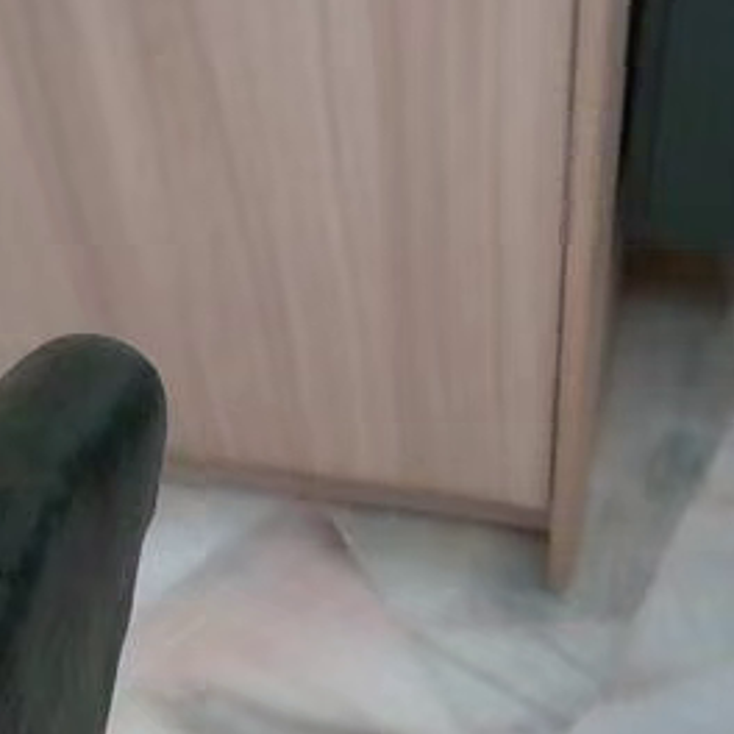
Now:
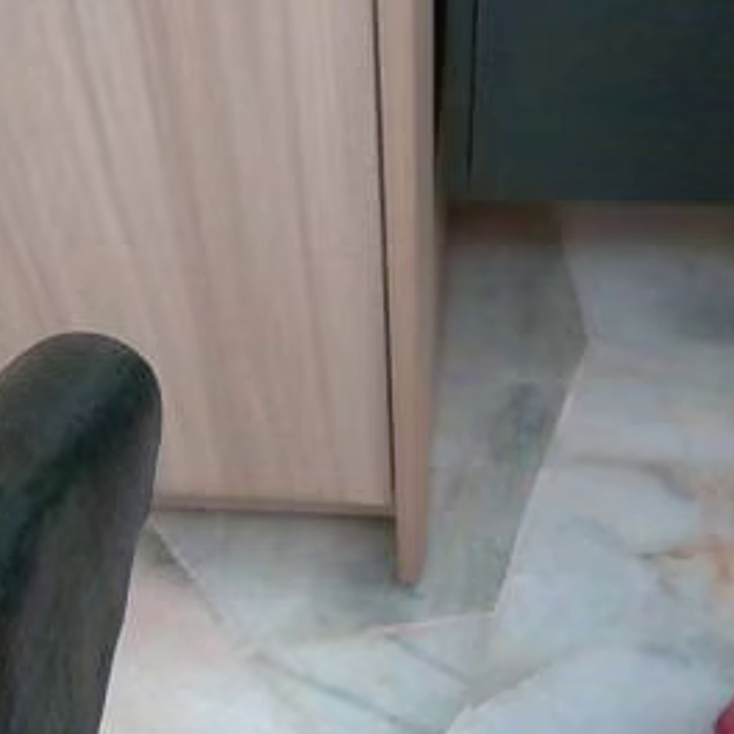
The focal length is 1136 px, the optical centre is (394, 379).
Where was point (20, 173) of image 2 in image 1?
[268, 182]
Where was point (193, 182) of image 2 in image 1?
[406, 197]
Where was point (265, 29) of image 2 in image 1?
[480, 72]
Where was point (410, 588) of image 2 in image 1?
[557, 594]
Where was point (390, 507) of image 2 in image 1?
[547, 514]
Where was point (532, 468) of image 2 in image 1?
[681, 505]
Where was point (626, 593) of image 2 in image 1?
out of view
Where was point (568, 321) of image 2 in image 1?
[728, 380]
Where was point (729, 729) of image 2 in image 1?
out of view
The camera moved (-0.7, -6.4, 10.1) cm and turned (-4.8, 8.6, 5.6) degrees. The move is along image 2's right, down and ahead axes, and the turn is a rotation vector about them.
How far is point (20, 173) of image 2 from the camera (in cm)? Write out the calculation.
Match in image 1: (268, 182)
Lens distortion: small
With the camera's turn undone = (268, 182) rotated by (4.8, -8.6, -5.6) degrees = (63, 97)
Disparity in y = 97 − 173 = -76 px
Pixels from centre = 97 − 379 = -282 px
Depth = (focal length × move down − pixels from centre × move ahead) ÷ disparity = (1136 × (-6.4) − (-282) × 10.1) ÷ (-76) = (-7270.4 − (-2848.2)) ÷ (-76) = -4422.2 ÷ (-76) = 58.2 cm
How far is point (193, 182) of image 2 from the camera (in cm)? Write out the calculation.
Match in image 1: (406, 197)
Lens distortion: small
With the camera's turn undone = (406, 197) rotated by (4.8, -8.6, -5.6) degrees = (210, 103)
Disparity in y = 103 − 182 = -79 px
Pixels from centre = 103 − 379 = -276 px
Depth = (focal length × move down − pixels from centre × move ahead) ÷ disparity = (1136 × (-6.4) − (-276) × 10.1) ÷ (-79) = (-7270.4 − (-2787.6)) ÷ (-79) = -4482.8 ÷ (-79) = 56.7 cm
